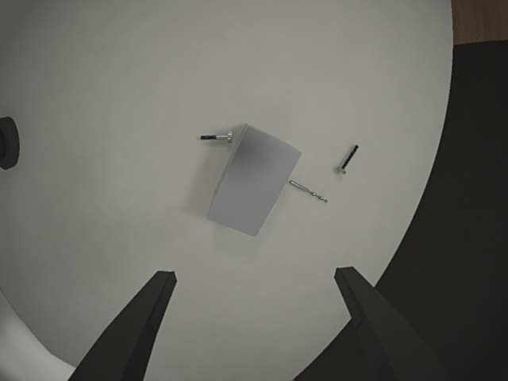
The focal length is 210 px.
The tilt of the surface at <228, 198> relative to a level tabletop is 0 deg.
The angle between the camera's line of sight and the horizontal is 69 deg.
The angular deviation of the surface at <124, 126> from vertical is 90 deg.
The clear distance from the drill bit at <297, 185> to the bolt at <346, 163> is 4 centimetres.
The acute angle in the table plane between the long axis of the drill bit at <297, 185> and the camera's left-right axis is 28 deg.
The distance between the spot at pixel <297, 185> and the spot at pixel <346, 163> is 6 centimetres.
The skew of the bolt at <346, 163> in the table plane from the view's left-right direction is 58 deg.
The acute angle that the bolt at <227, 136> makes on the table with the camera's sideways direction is 1 deg.
